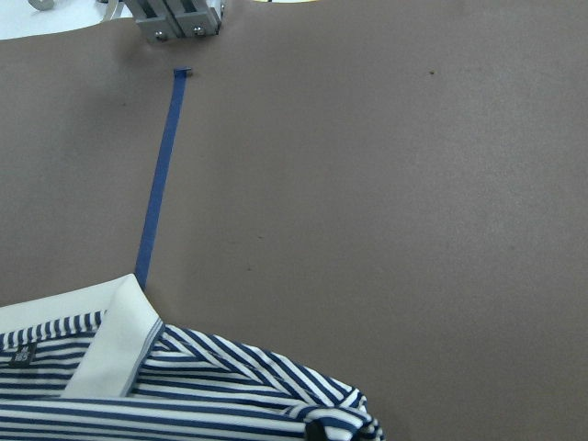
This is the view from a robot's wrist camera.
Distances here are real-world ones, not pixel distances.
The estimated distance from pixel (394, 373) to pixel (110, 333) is 16.7 cm.
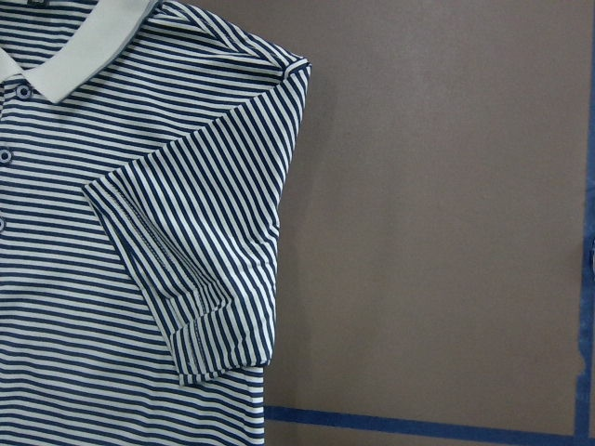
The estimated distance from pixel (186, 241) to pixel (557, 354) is 26.5 cm.
